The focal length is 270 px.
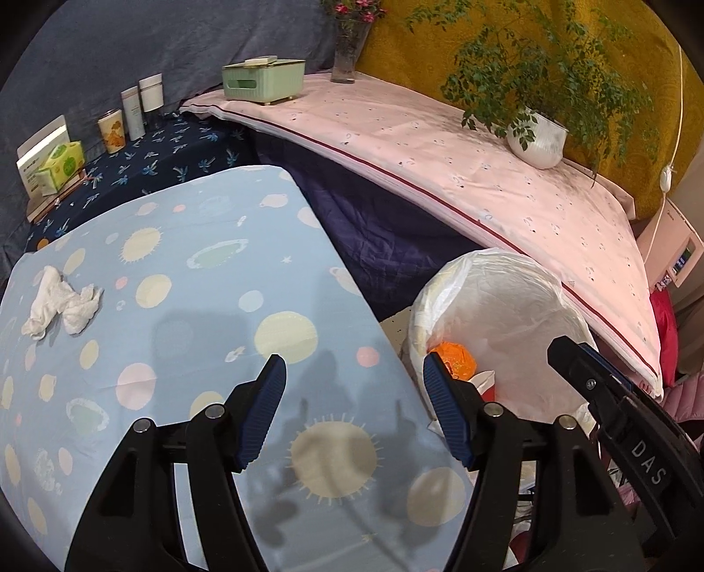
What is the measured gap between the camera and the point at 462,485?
0.511 ft

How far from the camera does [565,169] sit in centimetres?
59.3

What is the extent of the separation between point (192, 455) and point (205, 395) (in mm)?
155

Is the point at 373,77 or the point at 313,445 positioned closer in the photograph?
the point at 313,445

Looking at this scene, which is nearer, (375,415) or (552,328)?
(375,415)

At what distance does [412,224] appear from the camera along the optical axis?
58.8cm

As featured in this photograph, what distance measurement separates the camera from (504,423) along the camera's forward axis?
0.066 meters

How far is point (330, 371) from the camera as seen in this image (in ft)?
0.685

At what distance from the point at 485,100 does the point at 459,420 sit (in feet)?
2.042

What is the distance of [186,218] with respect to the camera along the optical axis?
0.304 m

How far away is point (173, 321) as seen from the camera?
215 mm

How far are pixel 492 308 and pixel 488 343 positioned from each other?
2.94 inches

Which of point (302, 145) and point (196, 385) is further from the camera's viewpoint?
point (302, 145)

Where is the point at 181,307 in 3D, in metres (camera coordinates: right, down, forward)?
(-0.167, 0.021, 0.226)

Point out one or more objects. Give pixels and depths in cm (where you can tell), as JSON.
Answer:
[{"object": "white plastic bag", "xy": [497, 308], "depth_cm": 34.3}, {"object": "dark-blue shelf", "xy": [154, 159], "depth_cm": 48.2}, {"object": "crumpled white tissue", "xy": [61, 302]}, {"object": "flower vase", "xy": [347, 48]}, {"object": "green box", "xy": [263, 79], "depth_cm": 46.3}, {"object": "tissue pack", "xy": [60, 169]}]

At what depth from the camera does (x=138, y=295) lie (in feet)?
0.738

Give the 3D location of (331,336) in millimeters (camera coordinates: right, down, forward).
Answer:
(-19, 44, 229)

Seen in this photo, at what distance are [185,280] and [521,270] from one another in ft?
1.283
